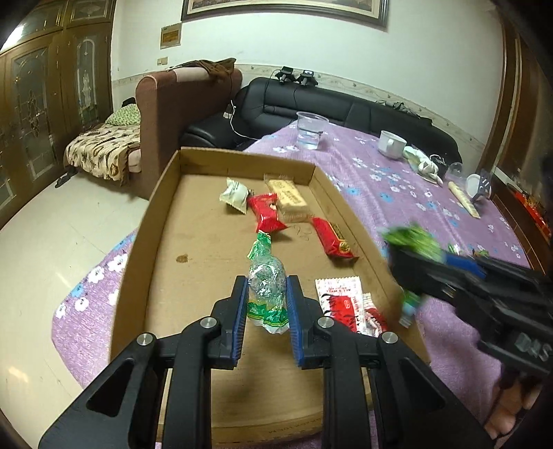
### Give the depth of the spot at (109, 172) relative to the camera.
120.6 centimeters

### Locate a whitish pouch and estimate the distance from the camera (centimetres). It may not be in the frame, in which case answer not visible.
(235, 194), 21.5 centimeters

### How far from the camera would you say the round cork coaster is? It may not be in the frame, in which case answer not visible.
not visible

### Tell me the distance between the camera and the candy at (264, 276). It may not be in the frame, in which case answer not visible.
12.0 centimeters

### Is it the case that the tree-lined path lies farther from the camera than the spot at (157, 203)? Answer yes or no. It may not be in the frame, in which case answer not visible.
not visible

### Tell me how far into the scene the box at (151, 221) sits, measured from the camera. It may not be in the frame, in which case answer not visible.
15.7 centimeters

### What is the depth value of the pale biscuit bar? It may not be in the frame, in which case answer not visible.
24.2 centimeters

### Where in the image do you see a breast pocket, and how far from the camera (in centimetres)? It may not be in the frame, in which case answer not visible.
not visible

